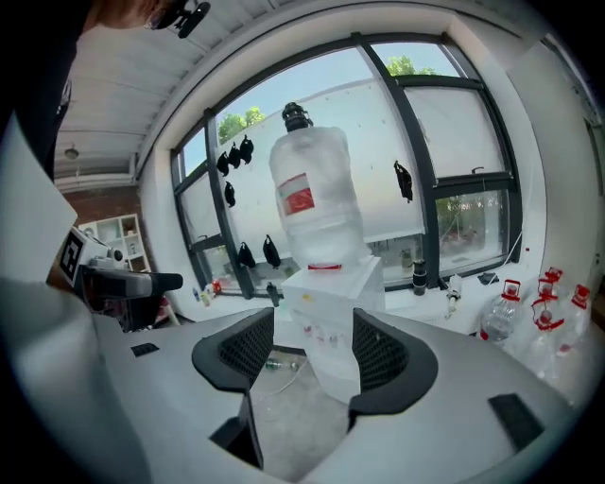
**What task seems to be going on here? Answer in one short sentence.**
The gripper seems to be approaching a water dispenser with its jaws open.

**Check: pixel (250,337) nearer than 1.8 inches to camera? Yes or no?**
no

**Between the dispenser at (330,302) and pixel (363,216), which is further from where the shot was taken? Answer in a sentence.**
Of the two, pixel (363,216) and the dispenser at (330,302), the farther is pixel (363,216).

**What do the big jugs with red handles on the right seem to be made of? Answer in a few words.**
Clear plastic

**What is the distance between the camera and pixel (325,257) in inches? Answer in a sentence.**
The distance between the lens and pixel (325,257) is 16.6 inches.

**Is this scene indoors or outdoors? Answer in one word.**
Indoors

